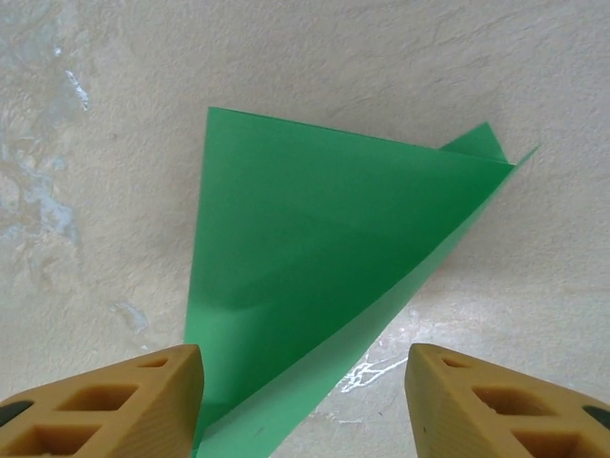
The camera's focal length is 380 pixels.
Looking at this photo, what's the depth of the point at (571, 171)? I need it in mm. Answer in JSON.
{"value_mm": 103}
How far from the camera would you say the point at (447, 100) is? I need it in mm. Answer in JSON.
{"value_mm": 103}
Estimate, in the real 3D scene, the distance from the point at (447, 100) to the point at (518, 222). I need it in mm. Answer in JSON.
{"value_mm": 41}
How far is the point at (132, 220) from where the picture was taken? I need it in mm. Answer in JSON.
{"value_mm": 126}
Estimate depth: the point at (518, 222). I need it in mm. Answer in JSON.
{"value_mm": 109}
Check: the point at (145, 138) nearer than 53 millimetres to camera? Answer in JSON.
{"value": false}
